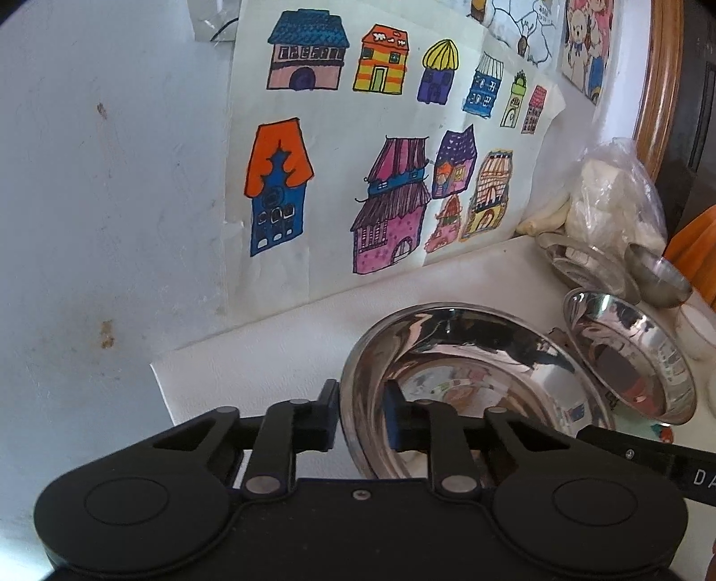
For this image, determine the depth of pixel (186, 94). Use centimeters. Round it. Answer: Close to 11 cm.
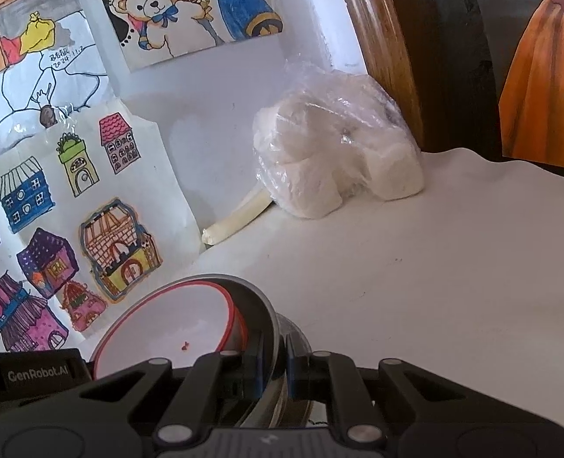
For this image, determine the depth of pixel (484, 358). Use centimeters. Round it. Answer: Close to 17 cm.
